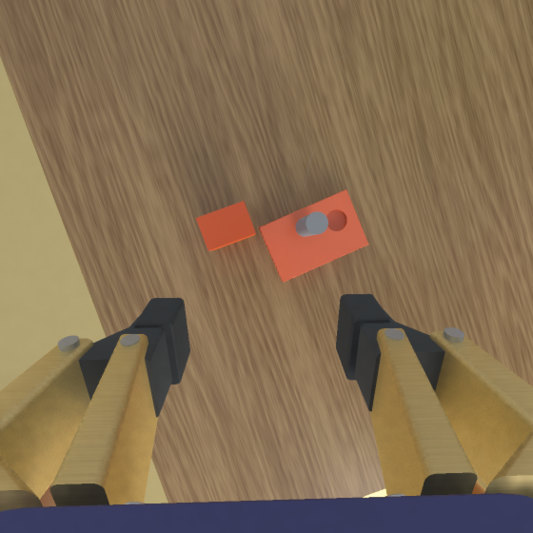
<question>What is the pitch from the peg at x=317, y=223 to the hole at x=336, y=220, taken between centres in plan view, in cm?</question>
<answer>3 cm</answer>
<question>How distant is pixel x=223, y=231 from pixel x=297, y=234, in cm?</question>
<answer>7 cm</answer>
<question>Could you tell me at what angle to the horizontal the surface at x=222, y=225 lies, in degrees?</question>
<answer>0°</answer>
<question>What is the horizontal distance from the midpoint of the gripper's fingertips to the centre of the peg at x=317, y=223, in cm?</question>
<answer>7 cm</answer>
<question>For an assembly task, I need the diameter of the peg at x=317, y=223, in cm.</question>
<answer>2 cm</answer>
